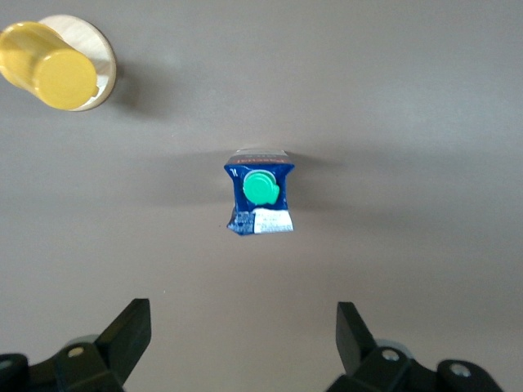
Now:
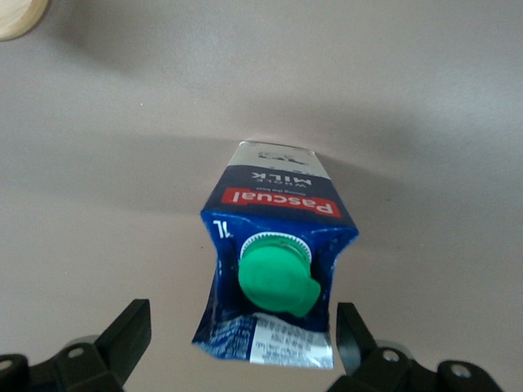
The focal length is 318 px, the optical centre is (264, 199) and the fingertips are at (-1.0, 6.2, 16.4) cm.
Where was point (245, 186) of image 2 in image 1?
[242, 158]
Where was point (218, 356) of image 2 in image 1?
[240, 233]
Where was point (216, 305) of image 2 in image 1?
[236, 209]
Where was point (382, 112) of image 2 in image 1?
[321, 121]
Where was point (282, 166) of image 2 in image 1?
[261, 153]
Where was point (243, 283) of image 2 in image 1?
[246, 193]
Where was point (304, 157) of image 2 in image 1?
[275, 151]
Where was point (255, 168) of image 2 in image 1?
[246, 154]
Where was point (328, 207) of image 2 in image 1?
[282, 160]
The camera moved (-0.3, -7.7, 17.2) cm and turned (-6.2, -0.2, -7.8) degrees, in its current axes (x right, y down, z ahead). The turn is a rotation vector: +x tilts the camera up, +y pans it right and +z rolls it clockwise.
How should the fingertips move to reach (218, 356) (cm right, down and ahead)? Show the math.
Same point in image 1: (240, 233)
Lens distortion: small
Corrected for the turn = (240, 233) rotated by (6.2, 0.2, 7.8) degrees = (239, 195)
Shift in y = 195 − 356 = -161 px
Pixels from centre = 195 − 199 = -4 px
Depth = (focal length × move down − pixels from centre × move ahead) / shift = (318 × (-7.7) − (-4) × 17.2) / (-161) = (-2448.6 − (-68.8)) / (-161) = -2379.8 / (-161) = 14.8 cm
Right of the camera = (x − centre x) × depth / focal length = (218 − 264) × 14.8 / 318 = -2.1 cm
Down from the camera = (y − centre y) × depth / focal length = (356 − 199) × 14.8 / 318 = 7.3 cm
From the fingertips = (right, down, depth) − fingertips = (-2.1, 7.3, 14.8) − (-1.0, 6.2, 16.4) = (-1.1, 1.1, -1.6) cm
Would the fingertips close on that exact spot? yes
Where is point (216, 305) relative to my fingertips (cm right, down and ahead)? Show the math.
Same point in image 1: (236, 209)
Lens distortion: small
Corrected for the turn = (236, 209) rotated by (6.2, 0.2, 7.8) degrees = (238, 171)
Shift in y = 171 − 305 = -134 px
Pixels from centre = 171 − 199 = -28 px
Depth = (focal length × move down − pixels from centre × move ahead) / shift = (318 × (-7.7) − (-28) × 17.2) / (-134) = (-2448.6 − (-481.6)) / (-134) = -1967 / (-134) = 14.7 cm
Right of the camera = (x − centre x) × depth / focal length = (216 − 264) × 14.7 / 318 = -2.2 cm
Down from the camera = (y − centre y) × depth / focal length = (305 − 199) × 14.7 / 318 = 4.9 cm
From the fingertips = (right, down, depth) − fingertips = (-2.2, 4.9, 14.7) − (-1.0, 6.2, 16.4) = (-1.2, -1.3, -1.7) cm
Would the fingertips close on that exact spot? maybe
